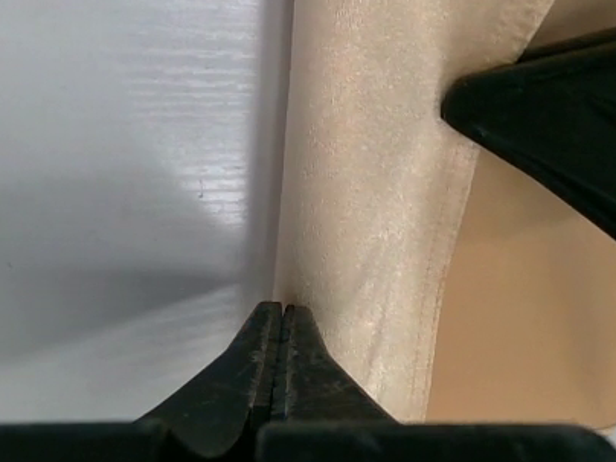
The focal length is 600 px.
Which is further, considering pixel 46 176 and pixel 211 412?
pixel 46 176

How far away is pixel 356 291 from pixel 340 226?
0.064 feet

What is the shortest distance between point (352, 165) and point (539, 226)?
0.268 ft

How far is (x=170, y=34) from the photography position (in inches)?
5.06

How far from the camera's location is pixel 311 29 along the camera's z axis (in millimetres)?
131

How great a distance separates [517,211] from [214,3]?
0.110m

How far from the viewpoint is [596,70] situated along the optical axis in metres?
0.135

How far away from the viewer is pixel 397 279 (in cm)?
16.5

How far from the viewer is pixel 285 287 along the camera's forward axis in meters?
0.152

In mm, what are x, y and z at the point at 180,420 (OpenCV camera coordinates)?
(-17, 25, 77)

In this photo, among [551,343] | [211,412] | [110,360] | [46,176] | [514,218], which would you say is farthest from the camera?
[551,343]

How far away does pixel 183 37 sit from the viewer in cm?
13.0

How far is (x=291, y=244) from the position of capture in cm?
14.8

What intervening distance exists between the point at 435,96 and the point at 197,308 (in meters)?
0.082

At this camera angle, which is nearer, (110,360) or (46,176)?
(46,176)

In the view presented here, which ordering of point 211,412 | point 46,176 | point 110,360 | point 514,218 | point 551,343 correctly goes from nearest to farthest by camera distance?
1. point 211,412
2. point 46,176
3. point 110,360
4. point 514,218
5. point 551,343

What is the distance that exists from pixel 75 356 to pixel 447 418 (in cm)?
13.4

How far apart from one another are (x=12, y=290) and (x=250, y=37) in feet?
0.257

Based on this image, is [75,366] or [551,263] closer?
[75,366]

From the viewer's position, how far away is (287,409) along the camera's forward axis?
0.080 m

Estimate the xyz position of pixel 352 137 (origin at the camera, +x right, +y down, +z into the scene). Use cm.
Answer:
(1.1, -2.2, 14.2)

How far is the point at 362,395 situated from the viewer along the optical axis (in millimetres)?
87

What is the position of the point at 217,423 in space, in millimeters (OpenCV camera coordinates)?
(-12, 25, 76)
